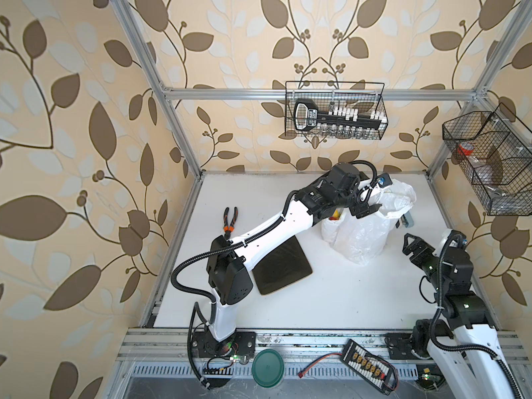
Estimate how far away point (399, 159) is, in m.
1.198
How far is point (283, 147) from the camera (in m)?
1.143
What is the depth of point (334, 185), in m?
0.571
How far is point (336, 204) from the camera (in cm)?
57.7
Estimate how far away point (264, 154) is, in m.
1.188
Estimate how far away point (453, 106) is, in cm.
99.0
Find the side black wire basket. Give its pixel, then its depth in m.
(511, 174), 0.748 m
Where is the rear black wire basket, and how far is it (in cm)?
(358, 116), 83.0 cm
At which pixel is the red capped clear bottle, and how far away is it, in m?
(465, 148), 0.894 m
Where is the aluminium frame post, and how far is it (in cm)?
(132, 26), 76.8 cm
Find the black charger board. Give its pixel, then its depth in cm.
(375, 372), 69.6 cm
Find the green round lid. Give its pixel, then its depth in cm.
(268, 365), 63.1 cm
